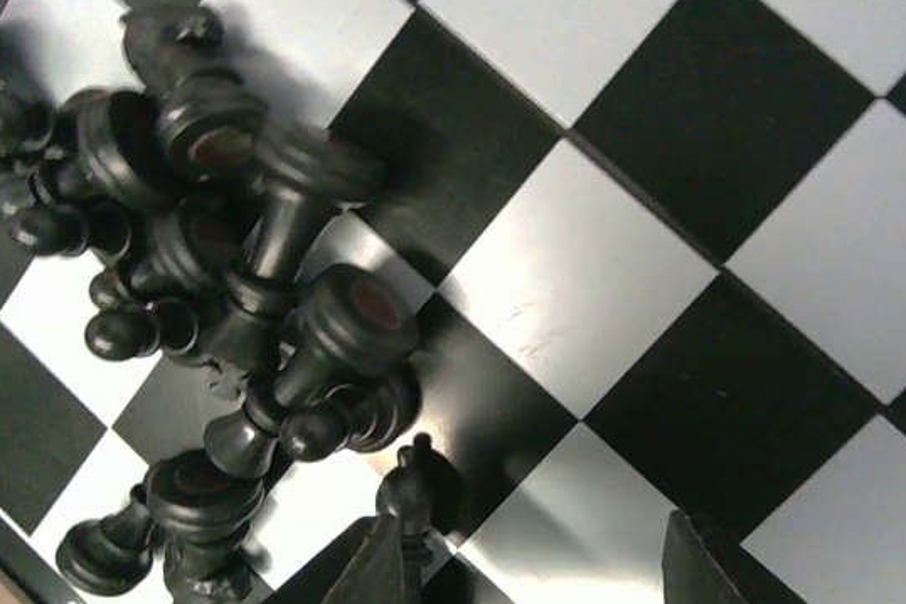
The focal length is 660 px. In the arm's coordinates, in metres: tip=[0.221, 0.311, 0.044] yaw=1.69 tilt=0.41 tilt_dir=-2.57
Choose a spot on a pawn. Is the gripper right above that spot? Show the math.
Pawn: pixel (103, 556)
Where the gripper would land: (546, 517)
Offset right in the picture ≈ -0.075 m
Offset up in the picture ≈ -0.008 m
Picture right, in the arm's axes = (cos(yaw), sin(yaw)) = (cos(1.69), sin(1.69)) = (-0.119, 0.993)
Picture up, in the arm's axes = (-sin(yaw), cos(yaw)) = (-0.993, -0.119)
Move = offset right * picture right + offset up * picture up = -0.075 * (-0.119, 0.993) + (-0.008) * (-0.993, -0.119) = (0.017, -0.074) m
Goal = tip + move = (0.221, 0.311) + (0.017, -0.074) = (0.238, 0.237) m
Length of the move = sqrt(0.017^2 + (-0.074)^2) = 0.076 m
Lined up (within 0.02 m)? 0.076 >= 0.02, so no
